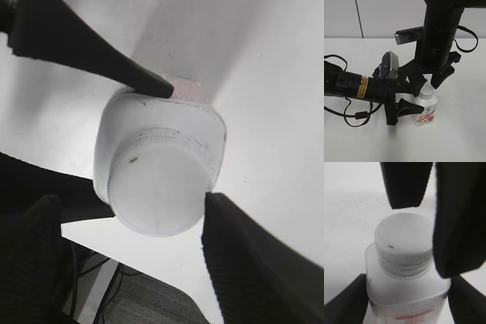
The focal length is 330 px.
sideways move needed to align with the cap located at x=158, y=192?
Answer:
right by 0.009 m
